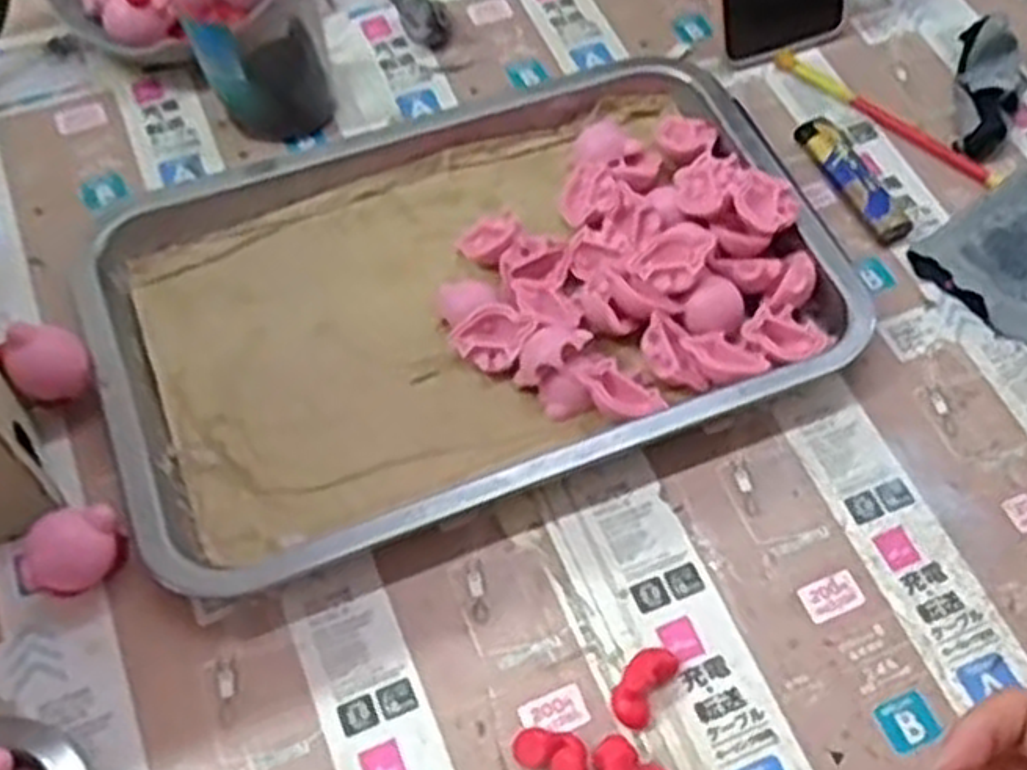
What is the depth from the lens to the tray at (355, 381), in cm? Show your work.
Opposite edges: (110, 437), (794, 177)
Physical span across the view ≈ 32.7 cm
Apparent span = √((794 − 110)² + (437 − 177)²) = 732 px
Focal length ≈ 1080 px
Depth = focal length × physical span ÷ apparent span = 1080 × 32.7 ÷ 732 = 48.2 cm
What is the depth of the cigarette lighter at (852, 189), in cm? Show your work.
Opposite edges: (808, 120), (901, 240)
Physical span across the view ≈ 7.4 cm
Apparent span = √((901 − 808)² + (240 − 120)²) = 152 px
Depth = focal length × physical span ÷ apparent span = 1080 × 7.4 ÷ 152 = 52.6 cm
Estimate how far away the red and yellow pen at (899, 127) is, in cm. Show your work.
Opposite edges: (776, 54), (996, 182)
Physical span across the view ≈ 13.1 cm
Apparent span = √((996 − 776)² + (182 − 54)²) = 255 px
Depth = focal length × physical span ÷ apparent span = 1080 × 13.1 ÷ 255 = 55.5 cm
